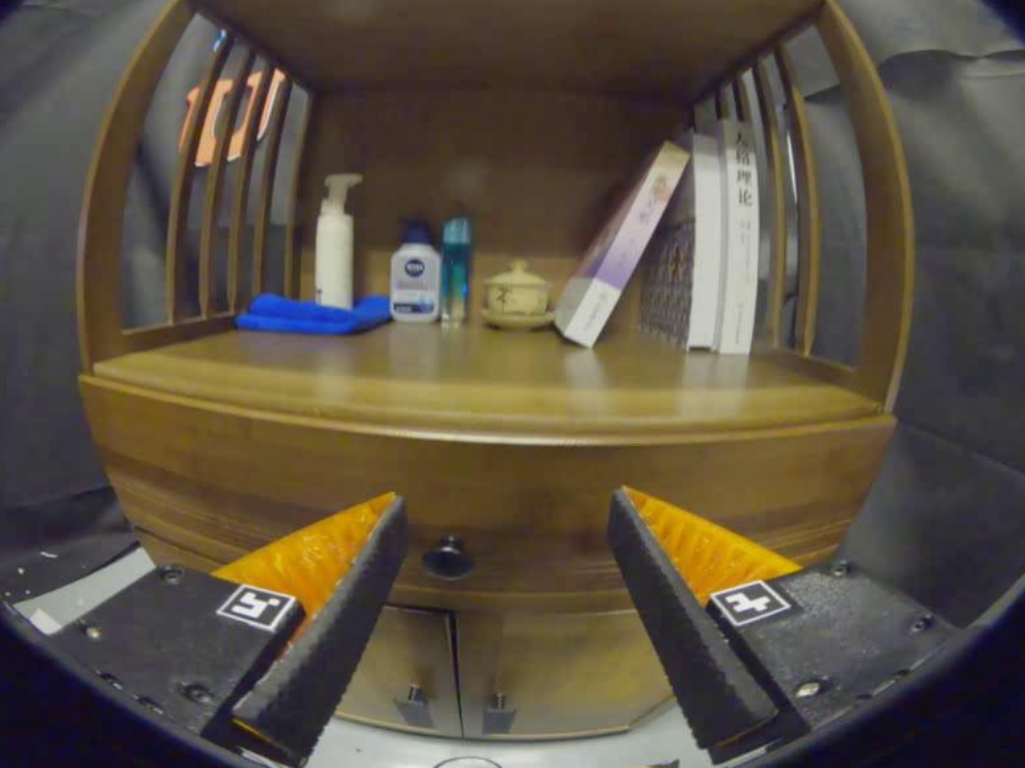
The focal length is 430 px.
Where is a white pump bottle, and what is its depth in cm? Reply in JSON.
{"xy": [337, 242], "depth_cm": 45.4}
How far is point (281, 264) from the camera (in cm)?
50.1
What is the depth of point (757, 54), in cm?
28.2
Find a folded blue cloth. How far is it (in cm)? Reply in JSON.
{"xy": [311, 314], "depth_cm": 39.8}
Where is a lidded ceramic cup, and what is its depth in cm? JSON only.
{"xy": [519, 292], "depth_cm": 45.8}
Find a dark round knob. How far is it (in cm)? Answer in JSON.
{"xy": [447, 558], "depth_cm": 18.5}
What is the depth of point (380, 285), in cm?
54.0
